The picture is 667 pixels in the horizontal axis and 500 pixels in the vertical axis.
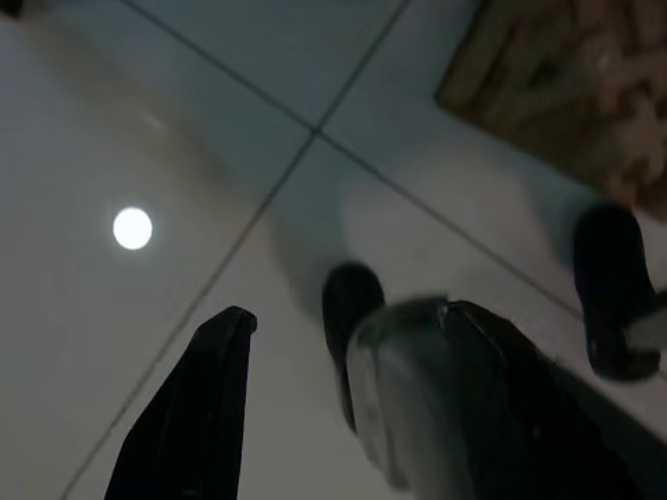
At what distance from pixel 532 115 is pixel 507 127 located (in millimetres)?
27

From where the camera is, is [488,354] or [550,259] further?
[550,259]

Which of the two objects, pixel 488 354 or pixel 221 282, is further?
pixel 221 282

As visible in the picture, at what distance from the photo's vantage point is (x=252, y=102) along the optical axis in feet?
2.020

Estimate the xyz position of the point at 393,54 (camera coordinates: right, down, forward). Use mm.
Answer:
(66, -216, 620)

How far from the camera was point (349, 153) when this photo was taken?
62.5 cm

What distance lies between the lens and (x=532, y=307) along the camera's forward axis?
64.6cm

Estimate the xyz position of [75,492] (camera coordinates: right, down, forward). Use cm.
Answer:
(-30.5, 28.7, 63.9)

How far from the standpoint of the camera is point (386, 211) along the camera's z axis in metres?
0.632

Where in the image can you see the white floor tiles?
(54,197)

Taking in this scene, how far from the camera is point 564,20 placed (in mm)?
592

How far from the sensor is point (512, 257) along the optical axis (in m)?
0.642

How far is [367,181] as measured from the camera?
62.7 cm

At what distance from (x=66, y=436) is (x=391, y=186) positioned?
47.5 centimetres

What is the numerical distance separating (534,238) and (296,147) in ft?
0.933

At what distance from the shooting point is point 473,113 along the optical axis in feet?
2.013

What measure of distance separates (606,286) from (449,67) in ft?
0.928
